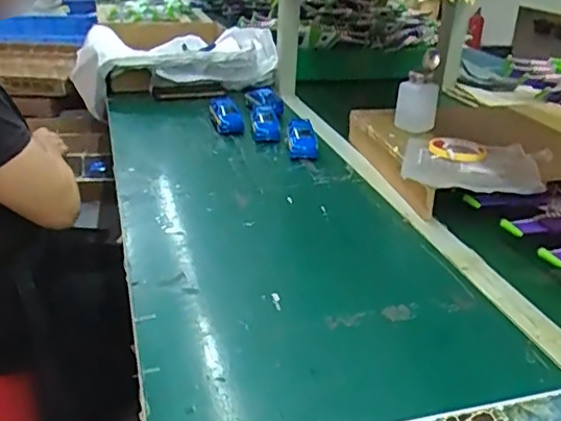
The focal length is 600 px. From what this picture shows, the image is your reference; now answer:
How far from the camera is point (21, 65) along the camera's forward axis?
2.083 meters

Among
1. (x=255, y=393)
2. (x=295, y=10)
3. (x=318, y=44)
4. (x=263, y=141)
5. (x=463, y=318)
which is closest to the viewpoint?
(x=255, y=393)

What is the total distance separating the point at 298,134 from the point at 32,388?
651 millimetres

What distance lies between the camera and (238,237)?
80.0cm

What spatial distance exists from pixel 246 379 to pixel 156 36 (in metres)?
1.676

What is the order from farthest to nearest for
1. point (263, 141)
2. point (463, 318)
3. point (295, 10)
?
point (295, 10), point (263, 141), point (463, 318)

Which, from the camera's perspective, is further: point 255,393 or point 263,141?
point 263,141

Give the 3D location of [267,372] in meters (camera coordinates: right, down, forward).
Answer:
(-0.013, 0.158, 0.583)

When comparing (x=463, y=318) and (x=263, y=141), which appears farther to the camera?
(x=263, y=141)

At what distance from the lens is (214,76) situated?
1386 millimetres

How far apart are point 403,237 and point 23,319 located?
62.7 centimetres

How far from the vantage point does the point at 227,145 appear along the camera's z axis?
111.8 cm

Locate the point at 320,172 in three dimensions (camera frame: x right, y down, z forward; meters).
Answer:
(0.067, -0.063, 0.997)

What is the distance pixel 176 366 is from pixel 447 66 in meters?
1.154

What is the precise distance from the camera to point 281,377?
572mm

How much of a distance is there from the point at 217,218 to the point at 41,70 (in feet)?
4.930

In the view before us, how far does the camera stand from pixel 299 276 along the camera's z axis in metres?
0.715

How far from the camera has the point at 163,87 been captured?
1350mm

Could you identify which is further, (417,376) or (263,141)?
(263,141)

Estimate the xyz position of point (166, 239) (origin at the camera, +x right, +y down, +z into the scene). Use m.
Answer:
(-0.156, 0.039, 0.816)

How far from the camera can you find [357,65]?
1.558 meters

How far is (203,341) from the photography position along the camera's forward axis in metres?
0.611

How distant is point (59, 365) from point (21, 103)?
0.975 metres
